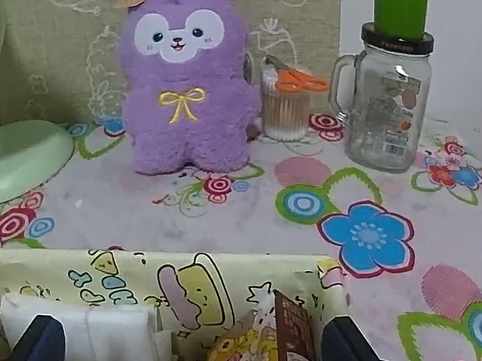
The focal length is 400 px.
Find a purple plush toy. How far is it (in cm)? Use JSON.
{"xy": [189, 83], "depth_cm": 36.9}
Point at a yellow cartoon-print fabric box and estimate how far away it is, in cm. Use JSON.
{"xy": [130, 275], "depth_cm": 18.5}
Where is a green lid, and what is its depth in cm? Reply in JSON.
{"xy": [401, 10], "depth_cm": 28.7}
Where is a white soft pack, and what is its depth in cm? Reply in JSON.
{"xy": [104, 357], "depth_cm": 18.2}
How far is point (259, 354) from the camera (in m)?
0.153
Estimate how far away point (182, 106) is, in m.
0.372
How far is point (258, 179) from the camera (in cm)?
38.9
